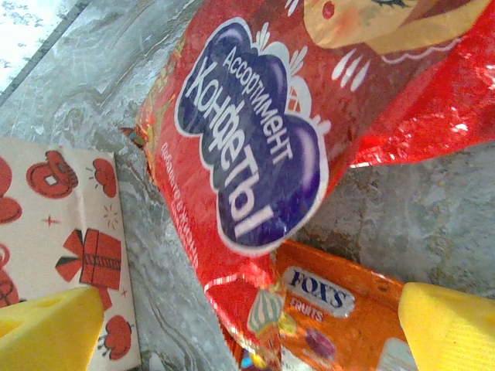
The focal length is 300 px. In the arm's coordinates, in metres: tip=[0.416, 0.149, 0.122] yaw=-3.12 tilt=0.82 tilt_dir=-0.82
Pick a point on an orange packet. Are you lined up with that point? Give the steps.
Orange packet: pixel (339, 325)
Where the gripper would land if it went straight down: (343, 266)
Offset right in the image ≈ -0.003 m
Offset up in the image ≈ -0.029 m
Image right, in the arm's axes = (cos(yaw), sin(yaw)) = (cos(-3.12), sin(-3.12)) = (-1.000, -0.022)
Image up, in the arm's axes = (-sin(yaw), cos(yaw)) = (0.022, -1.000)
Move = offset right × image right + offset up × image up = -0.003 × (-1.000, -0.022) + (-0.029) × (0.022, -1.000) = (0.002, 0.029) m
New position = tip + move = (0.416, 0.149) + (0.002, 0.029) = (0.418, 0.178) m
Length of the move = √(0.002² + 0.029²) = 0.029 m
Lined up (within 0.02 m)? 0.029 ≥ 0.02, so no
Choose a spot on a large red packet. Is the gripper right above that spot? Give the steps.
Large red packet: pixel (258, 110)
Where the gripper would land if it went straight down: (343, 266)
Offset right in the image ≈ -0.003 m
Offset up in the image ≈ 0.065 m
Image right, in the arm's axes = (cos(yaw), sin(yaw)) = (cos(-3.12), sin(-3.12)) = (-1.000, -0.022)
Image up, in the arm's axes = (-sin(yaw), cos(yaw)) = (0.022, -1.000)
Move = offset right × image right + offset up × image up = -0.003 × (-1.000, -0.022) + 0.065 × (0.022, -1.000) = (0.004, -0.065) m
New position = tip + move = (0.416, 0.149) + (0.004, -0.065) = (0.420, 0.084) m
Length of the move = √(0.004² + (-0.065)²) = 0.065 m
Lined up (within 0.02 m)? 0.065 ≥ 0.02, so no
